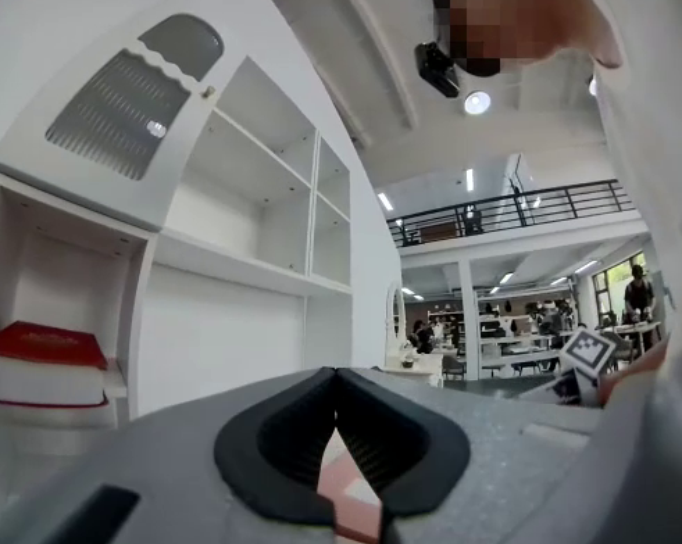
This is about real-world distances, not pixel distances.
how far between the spot at (277, 357) and the spot at (428, 178)
Estimated: 577.3 centimetres.
camera to the spot at (431, 167) distance pls
Depth: 476.3 centimetres.
is the spot at (235, 262) nearer to camera compared to the spot at (428, 178)
(Y/N)
Y
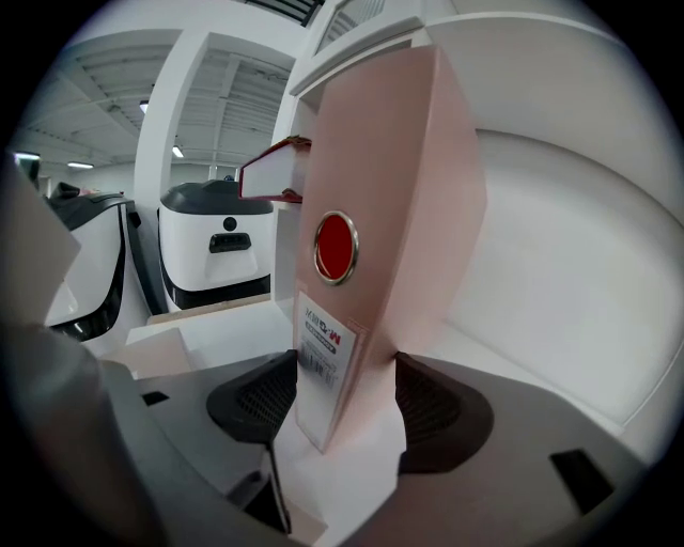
how far between the spot at (241, 146) and the spot at (207, 187)
Estimated: 383.3 centimetres.
camera to the spot at (259, 136) distance pls
Depth: 265.6 centimetres.
is the spot at (263, 168) nearer to camera compared to the spot at (207, 187)
(Y/N)
Y
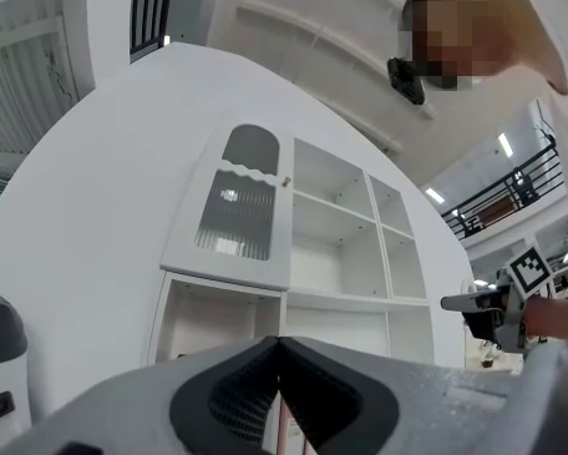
how far between the spot at (254, 294) and the spot at (157, 183)
Estimated: 62.2 centimetres.
camera to the spot at (425, 322) distance pls
Depth: 65.8 centimetres.
is the spot at (234, 153) nearer to camera compared to the spot at (254, 294)
(Y/N)
N
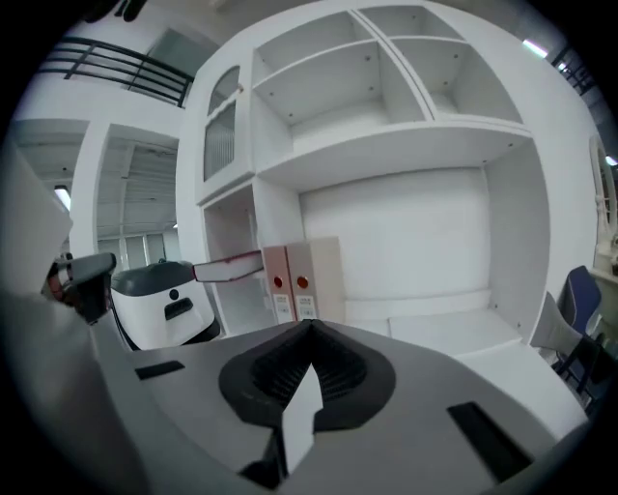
how far between the spot at (329, 167) and the spot at (192, 319)
Estimated: 95.5 centimetres.
camera to the spot at (395, 261) distance pls
Depth: 45.3 centimetres.
is the spot at (296, 156) nearer to camera compared to the spot at (278, 131)
(Y/N)
Y
